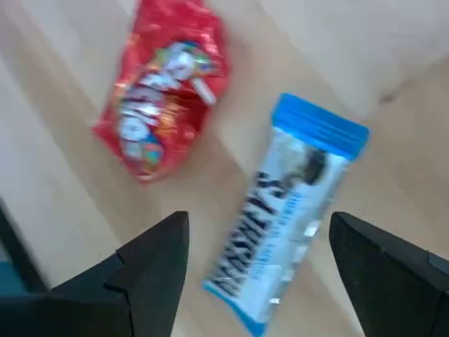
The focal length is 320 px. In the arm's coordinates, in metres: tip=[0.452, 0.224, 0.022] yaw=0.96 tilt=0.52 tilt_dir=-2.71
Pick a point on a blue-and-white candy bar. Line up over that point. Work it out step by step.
Blue-and-white candy bar: at (281, 207)
Spot straight below the gripper: (277, 223)
Offset right in the image: about 0.001 m
Offset up in the image: about 0.006 m
Image right, in the arm's axes = (cos(yaw), sin(yaw)) = (cos(0.96), sin(0.96)) = (0.574, 0.819)
Image up, in the arm's axes = (-sin(yaw), cos(yaw)) = (-0.819, 0.574)
Move = offset right * image right + offset up * image up = 0.001 * (0.574, 0.819) + 0.006 * (-0.819, 0.574) = (-0.004, 0.004) m
New position = tip + move = (0.452, 0.224) + (-0.004, 0.004) = (0.448, 0.228) m
Distance to move = sqrt((-0.004)^2 + 0.004^2) = 0.006 m
Lined up before the move (within 0.02 m)? 0.006 < 0.02, so yes
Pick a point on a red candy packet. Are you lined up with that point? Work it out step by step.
Red candy packet: at (161, 102)
Spot straight below the gripper: (277, 223)
Offset right in the image: about -0.045 m
Offset up in the image: about 0.044 m
Image right, in the arm's axes = (cos(yaw), sin(yaw)) = (cos(0.96), sin(0.96)) = (0.574, 0.819)
Image up, in the arm's axes = (-sin(yaw), cos(yaw)) = (-0.819, 0.574)
Move = offset right * image right + offset up * image up = -0.045 * (0.574, 0.819) + 0.044 * (-0.819, 0.574) = (-0.062, -0.012) m
New position = tip + move = (0.452, 0.224) + (-0.062, -0.012) = (0.390, 0.212) m
Distance to move = sqrt((-0.062)^2 + (-0.012)^2) = 0.063 m
Lined up (within 0.02 m)? 0.063 >= 0.02, so no
